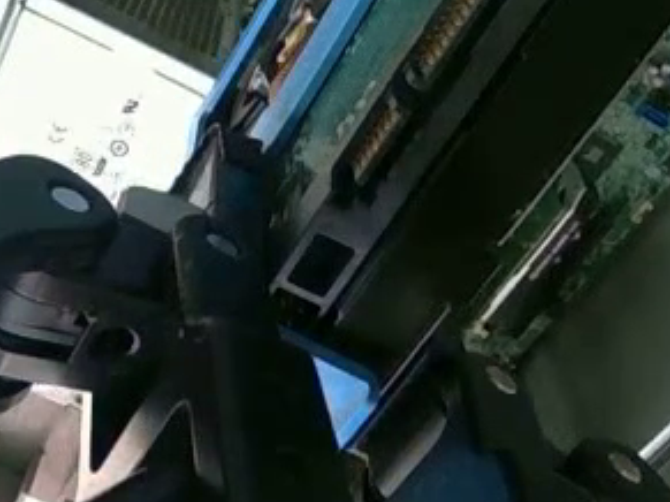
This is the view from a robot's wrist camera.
Hey, which is nearer the camera, the spot at 565,31 or the spot at 219,496?
Answer: The spot at 219,496
Need depth of the spot at 111,291 from the camera.
Answer: 0.109m
Estimate how far from the lens the spot at 111,226 is.
Answer: 0.110m
What's the camera's distance to the spot at 507,397?
Answer: 0.122m
How far does the spot at 31,466 lie from the point of view of this shot?
Answer: 0.615m
Camera distance of the spot at 120,109?
Answer: 0.324m
What's the straight distance from the spot at 507,397 over to the spot at 120,109?
Answer: 0.236m
